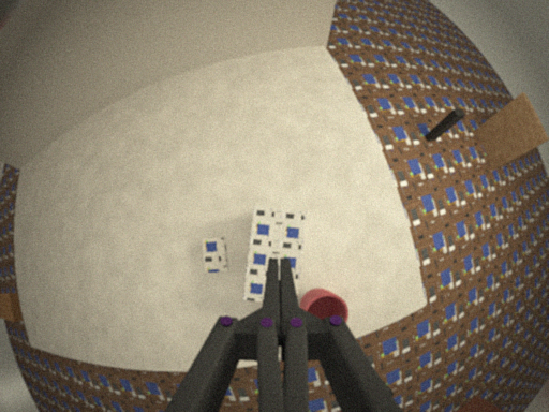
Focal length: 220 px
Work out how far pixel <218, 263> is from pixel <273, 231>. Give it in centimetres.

16

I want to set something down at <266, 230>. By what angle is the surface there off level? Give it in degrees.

0

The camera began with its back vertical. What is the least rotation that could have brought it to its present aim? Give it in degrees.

78

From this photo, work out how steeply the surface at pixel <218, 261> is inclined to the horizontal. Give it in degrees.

0

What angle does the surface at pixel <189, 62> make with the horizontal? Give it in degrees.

90

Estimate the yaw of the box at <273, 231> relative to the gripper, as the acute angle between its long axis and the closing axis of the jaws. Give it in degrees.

84

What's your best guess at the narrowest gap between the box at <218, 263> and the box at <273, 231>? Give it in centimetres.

5

